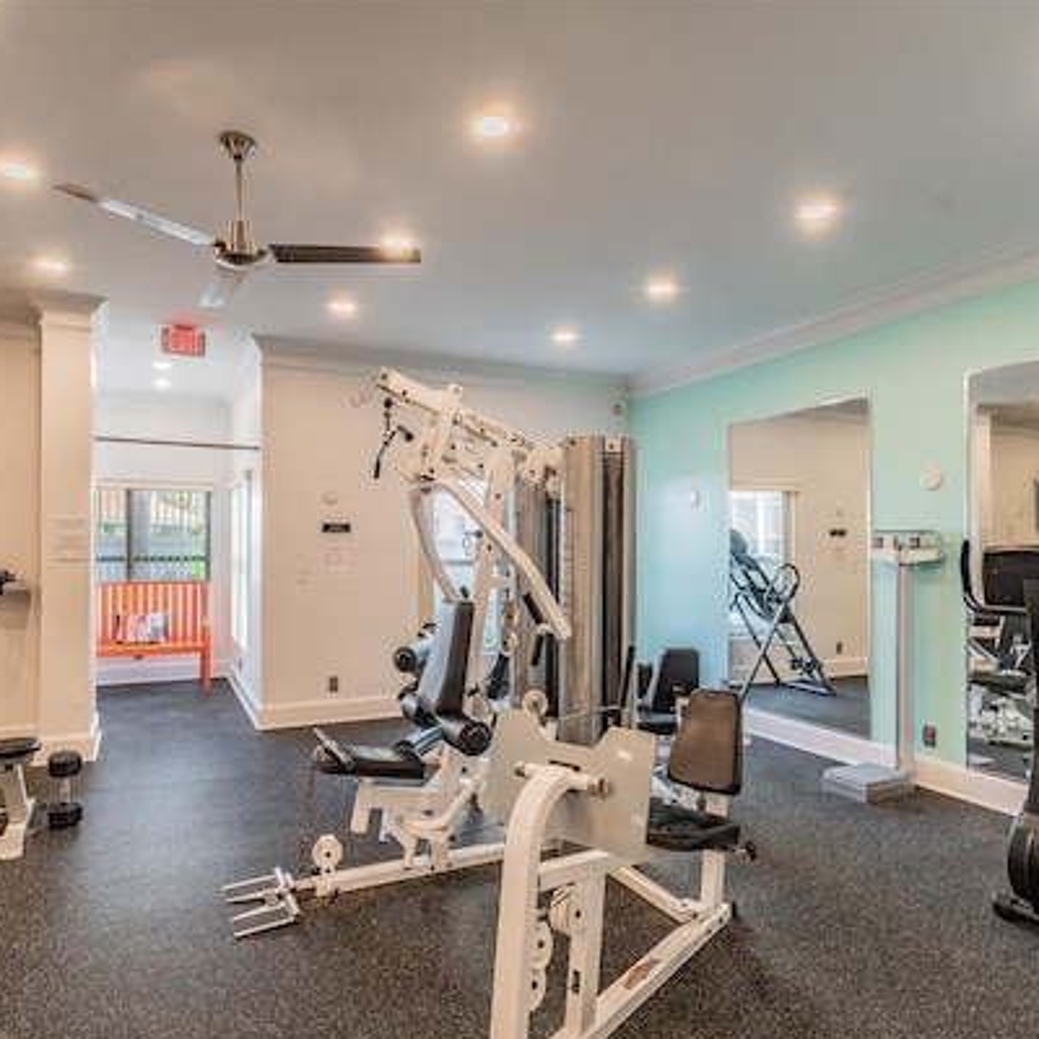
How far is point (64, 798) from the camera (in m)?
3.529
